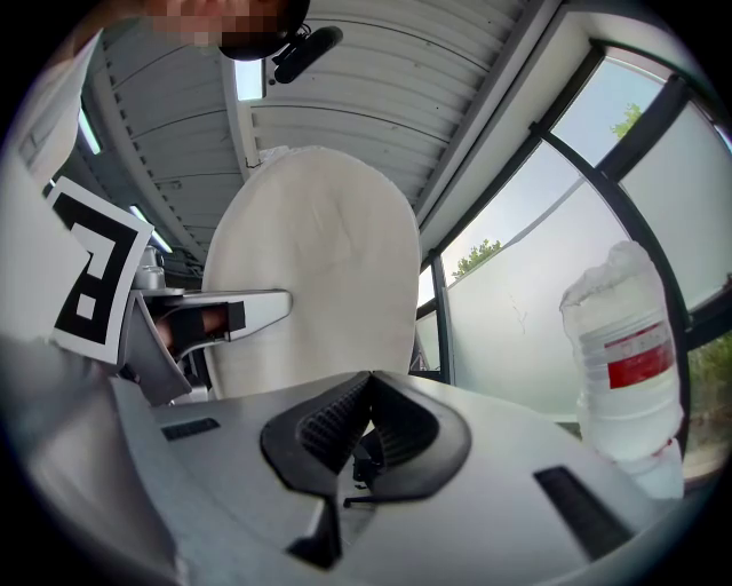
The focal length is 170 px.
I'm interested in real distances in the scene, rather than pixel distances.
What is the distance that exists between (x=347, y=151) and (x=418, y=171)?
2.200ft

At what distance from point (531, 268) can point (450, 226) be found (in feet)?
3.232

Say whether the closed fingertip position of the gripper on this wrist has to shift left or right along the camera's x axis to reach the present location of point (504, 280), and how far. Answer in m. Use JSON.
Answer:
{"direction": "right", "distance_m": 0.959}

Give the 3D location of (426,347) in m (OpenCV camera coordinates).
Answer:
(0.678, 0.738, 2.014)

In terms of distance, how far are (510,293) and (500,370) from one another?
53.5cm

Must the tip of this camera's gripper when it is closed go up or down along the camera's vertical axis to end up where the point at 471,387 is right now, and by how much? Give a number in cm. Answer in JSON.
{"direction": "down", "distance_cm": 76.3}

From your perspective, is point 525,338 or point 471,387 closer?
point 525,338

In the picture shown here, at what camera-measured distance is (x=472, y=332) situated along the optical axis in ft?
4.261

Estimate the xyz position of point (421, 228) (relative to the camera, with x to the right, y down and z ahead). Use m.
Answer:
(0.544, -0.639, 1.772)

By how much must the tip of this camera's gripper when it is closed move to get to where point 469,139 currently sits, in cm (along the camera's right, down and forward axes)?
(73.7, -115.5, 83.4)

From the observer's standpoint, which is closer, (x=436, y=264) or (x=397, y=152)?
(x=397, y=152)

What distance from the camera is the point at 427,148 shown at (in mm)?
1204

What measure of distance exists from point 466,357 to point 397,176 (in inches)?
69.55

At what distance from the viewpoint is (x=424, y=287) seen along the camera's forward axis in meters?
2.250

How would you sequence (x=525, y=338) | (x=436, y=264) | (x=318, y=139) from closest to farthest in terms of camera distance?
(x=525, y=338), (x=318, y=139), (x=436, y=264)

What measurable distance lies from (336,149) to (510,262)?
1.658m

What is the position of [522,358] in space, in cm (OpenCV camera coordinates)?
(93.4, 44.2, 82.2)

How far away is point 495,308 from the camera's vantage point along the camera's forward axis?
110.5cm

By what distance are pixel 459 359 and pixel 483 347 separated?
1.027 feet

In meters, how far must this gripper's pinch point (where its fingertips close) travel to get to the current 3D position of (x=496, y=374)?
1.369

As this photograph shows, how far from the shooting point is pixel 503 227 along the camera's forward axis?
1080mm

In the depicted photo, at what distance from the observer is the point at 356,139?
117.9 centimetres

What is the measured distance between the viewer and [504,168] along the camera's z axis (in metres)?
0.983

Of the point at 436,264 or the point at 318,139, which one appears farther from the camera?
the point at 436,264

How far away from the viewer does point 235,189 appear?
5.123ft

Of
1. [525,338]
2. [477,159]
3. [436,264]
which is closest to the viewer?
[525,338]

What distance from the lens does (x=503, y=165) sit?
0.982m
